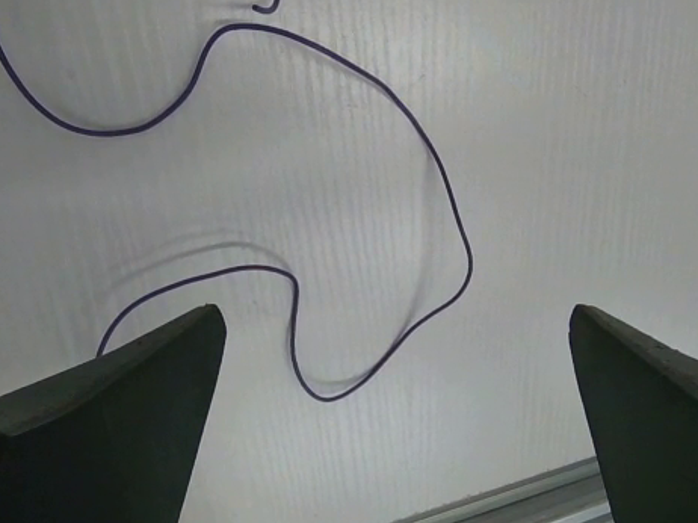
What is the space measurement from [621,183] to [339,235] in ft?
0.452

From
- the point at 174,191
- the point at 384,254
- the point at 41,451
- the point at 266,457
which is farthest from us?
the point at 266,457

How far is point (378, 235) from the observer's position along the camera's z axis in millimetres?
244

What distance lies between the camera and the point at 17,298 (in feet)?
0.703

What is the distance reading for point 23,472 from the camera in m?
0.076

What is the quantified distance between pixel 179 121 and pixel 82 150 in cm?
3.2

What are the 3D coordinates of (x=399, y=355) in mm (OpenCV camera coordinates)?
(22, 43, 269)

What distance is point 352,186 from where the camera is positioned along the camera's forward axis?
233mm

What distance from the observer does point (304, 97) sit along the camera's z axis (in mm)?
215

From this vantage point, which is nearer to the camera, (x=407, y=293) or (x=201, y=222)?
(x=201, y=222)

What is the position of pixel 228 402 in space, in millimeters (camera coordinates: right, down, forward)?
(-52, 60, 254)

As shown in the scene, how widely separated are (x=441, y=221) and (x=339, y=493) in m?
0.143

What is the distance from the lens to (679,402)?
0.289 ft

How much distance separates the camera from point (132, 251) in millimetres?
219

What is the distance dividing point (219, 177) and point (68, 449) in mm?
144

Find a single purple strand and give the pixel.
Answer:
(438, 162)

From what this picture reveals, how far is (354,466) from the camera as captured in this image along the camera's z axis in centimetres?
28.6

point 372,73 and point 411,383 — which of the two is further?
point 411,383
